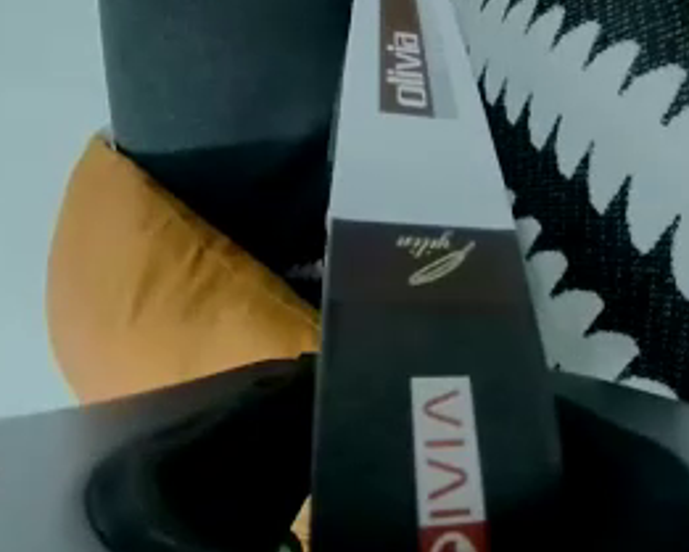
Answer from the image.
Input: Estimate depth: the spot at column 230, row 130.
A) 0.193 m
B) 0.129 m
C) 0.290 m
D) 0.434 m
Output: D)
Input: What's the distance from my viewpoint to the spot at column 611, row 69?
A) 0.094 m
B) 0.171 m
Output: A)
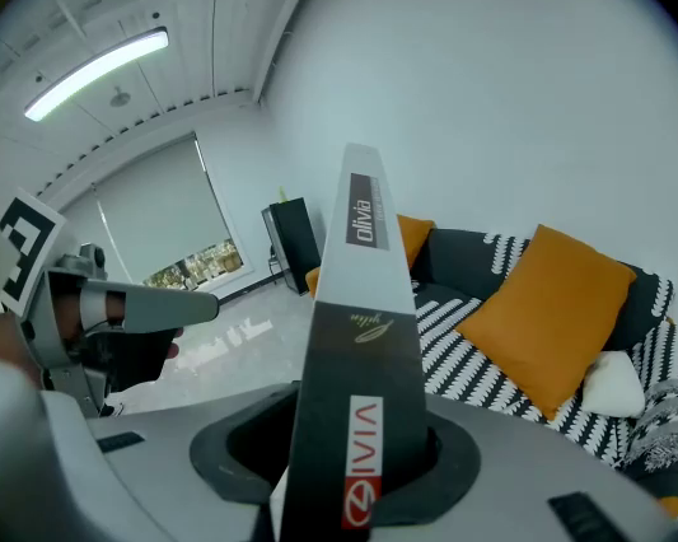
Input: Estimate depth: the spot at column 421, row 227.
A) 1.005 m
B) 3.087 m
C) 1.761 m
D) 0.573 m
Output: A)
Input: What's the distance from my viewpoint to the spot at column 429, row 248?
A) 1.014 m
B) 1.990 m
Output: A)
